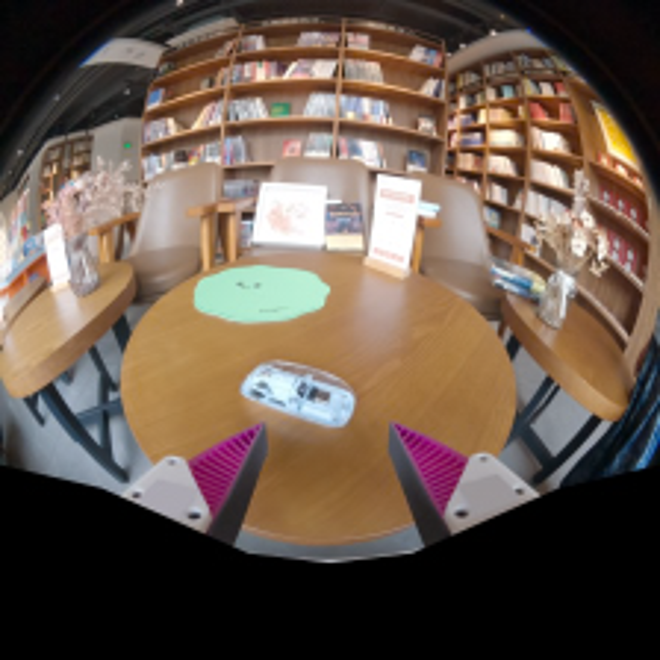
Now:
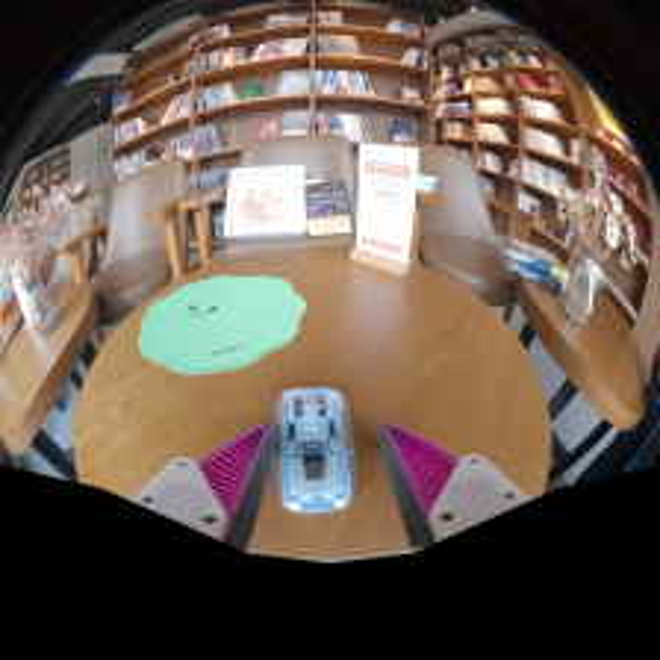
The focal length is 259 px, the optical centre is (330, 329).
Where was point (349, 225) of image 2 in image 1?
[361, 242]
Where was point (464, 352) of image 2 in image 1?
[445, 328]
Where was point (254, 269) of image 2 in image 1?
[287, 264]
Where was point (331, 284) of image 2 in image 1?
[348, 279]
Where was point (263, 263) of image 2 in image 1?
[294, 261]
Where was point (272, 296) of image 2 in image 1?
[303, 281]
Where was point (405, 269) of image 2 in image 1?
[405, 274]
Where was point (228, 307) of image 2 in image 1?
[269, 284]
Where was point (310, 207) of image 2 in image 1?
[329, 224]
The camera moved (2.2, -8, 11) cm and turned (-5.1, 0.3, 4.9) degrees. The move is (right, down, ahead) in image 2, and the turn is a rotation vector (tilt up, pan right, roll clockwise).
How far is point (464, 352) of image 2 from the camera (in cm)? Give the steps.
Same point in image 1: (445, 328)
Lens distortion: too large to triangulate
Depth by eye ≈ 28.1 cm
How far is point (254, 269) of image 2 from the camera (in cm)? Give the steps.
Same point in image 1: (287, 264)
Lens distortion: small
Without the rotation = (287, 264) rotated by (5.1, -0.3, -4.9) degrees = (278, 243)
Parallax in y = 243 − 269 = -26 px
Pixels from centre = 243 − 329 = -86 px
Depth = (focal length × move down − pixels from centre × move ahead) / parallax = (259 × (-8) − (-86) × 11) / (-26) = (-2072 − (-946)) / (-26) = -1126 / (-26) = 43.3 cm
